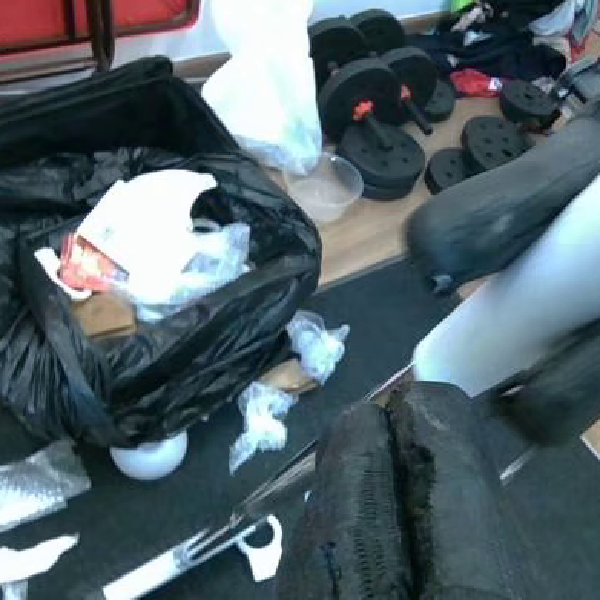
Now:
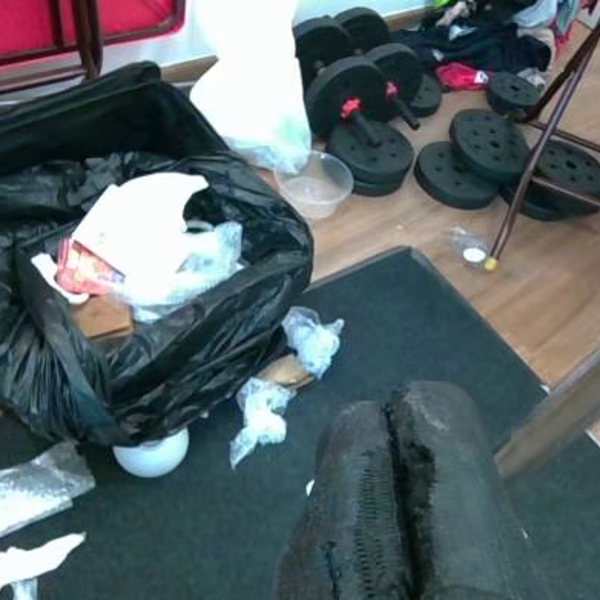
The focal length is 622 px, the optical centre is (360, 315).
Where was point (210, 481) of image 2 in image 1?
[209, 486]
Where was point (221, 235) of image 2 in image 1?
[229, 236]
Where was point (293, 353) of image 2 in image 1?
[297, 358]
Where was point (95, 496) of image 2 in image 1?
[90, 497]
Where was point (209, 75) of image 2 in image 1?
[221, 72]
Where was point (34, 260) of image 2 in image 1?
[37, 254]
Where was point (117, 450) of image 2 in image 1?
[114, 451]
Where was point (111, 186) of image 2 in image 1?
[118, 181]
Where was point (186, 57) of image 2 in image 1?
[199, 52]
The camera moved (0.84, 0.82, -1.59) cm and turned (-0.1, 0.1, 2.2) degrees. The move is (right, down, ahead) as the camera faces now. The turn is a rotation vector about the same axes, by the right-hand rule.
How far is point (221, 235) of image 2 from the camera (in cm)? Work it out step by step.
In image 1: (229, 236)
Lens distortion: small
With the camera's turn undone = (229, 236) rotated by (0.1, -0.1, -2.2) degrees = (225, 240)
Shift in y = 240 - 235 = 5 px, too small to triangulate
Estimated depth: about 83.5 cm
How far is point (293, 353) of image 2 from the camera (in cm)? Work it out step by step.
In image 1: (297, 358)
Lens distortion: small
With the camera's turn undone = (297, 358) rotated by (0.1, -0.1, -2.2) degrees = (298, 359)
Shift in y = 359 - 353 = 6 px, too small to triangulate
Estimated depth: about 95.4 cm
